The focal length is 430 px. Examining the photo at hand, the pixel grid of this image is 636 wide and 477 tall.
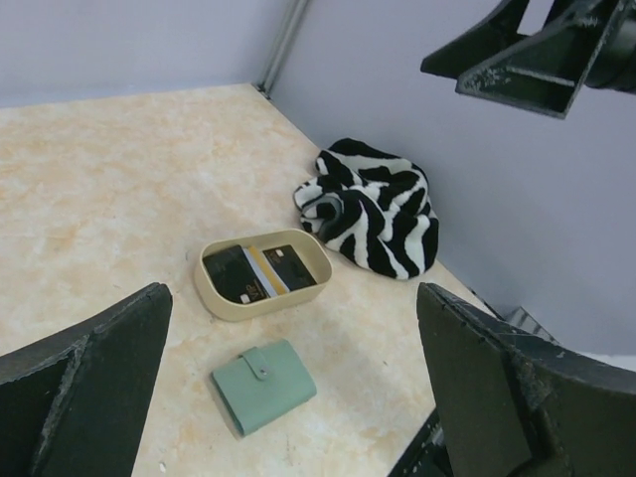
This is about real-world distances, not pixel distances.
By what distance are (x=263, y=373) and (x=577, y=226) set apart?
57.7 cm

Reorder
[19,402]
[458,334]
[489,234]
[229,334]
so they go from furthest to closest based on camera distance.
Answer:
1. [489,234]
2. [229,334]
3. [458,334]
4. [19,402]

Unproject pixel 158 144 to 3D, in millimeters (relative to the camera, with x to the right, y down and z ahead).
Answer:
(-260, -152, 681)

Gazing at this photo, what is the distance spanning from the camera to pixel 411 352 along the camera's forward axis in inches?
25.06

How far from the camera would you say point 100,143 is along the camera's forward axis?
24.58 inches

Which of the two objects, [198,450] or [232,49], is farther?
[232,49]

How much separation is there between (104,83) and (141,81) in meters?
0.070

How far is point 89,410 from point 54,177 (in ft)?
1.840

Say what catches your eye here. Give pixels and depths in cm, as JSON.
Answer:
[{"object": "card holder", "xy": [264, 386], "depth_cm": 47.5}, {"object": "cards", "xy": [256, 271], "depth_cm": 56.6}]

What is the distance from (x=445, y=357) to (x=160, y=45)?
77.4cm

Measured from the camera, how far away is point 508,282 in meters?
0.833

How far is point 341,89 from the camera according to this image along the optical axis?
914 millimetres

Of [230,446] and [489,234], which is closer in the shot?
[230,446]

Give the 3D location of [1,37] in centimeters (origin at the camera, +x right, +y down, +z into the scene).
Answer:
(-41.8, -26.6, 53.5)

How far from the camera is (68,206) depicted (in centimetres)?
52.8

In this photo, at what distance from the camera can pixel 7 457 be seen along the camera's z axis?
0.204 ft

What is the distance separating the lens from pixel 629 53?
0.340 m

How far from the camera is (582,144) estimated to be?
2.265 feet
